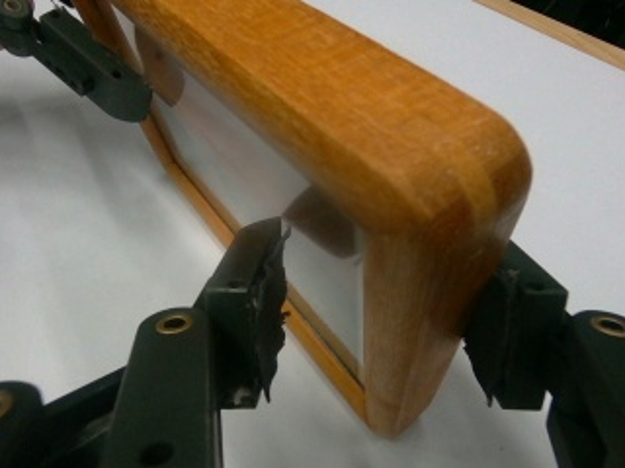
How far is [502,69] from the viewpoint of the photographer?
0.32 metres

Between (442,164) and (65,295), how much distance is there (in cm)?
17.2

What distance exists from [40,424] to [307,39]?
0.221ft

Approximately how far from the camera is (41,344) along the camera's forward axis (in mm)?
160

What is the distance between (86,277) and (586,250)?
0.23 meters

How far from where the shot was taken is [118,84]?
0.15 metres

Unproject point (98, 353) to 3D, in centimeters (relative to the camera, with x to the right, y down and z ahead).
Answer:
(-7.9, 4.4, 15.8)

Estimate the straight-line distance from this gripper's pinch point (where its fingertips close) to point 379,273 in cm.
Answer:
5.4

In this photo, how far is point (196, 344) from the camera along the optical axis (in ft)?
0.21

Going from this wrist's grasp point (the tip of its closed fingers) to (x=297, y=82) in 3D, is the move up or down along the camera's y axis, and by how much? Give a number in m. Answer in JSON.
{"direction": "up", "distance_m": 0.028}

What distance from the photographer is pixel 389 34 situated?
351 mm

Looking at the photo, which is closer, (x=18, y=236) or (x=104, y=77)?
(x=104, y=77)

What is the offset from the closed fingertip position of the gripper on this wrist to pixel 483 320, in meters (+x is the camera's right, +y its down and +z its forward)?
(0.021, 0.010, -0.032)

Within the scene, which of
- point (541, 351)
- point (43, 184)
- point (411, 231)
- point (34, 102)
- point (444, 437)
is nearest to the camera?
point (411, 231)

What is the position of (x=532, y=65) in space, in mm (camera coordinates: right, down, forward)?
(171, -131, 323)

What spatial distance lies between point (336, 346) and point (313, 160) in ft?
0.24

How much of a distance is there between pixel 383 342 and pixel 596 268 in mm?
167

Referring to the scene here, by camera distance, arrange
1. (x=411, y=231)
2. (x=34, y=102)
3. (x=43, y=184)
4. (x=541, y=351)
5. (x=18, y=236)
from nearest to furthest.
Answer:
(x=411, y=231), (x=541, y=351), (x=18, y=236), (x=43, y=184), (x=34, y=102)

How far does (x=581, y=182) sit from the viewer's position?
0.754 feet

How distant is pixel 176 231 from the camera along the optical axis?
0.20m

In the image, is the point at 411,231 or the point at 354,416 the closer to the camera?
the point at 411,231

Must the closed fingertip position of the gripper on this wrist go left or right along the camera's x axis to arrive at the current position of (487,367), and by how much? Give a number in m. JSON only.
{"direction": "right", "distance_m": 0.022}

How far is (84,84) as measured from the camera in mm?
153

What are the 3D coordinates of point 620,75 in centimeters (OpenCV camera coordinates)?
(23.6, -12.2, 31.7)

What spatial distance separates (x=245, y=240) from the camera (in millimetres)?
88

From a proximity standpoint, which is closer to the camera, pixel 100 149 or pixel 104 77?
pixel 104 77

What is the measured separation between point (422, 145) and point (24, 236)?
0.20 m
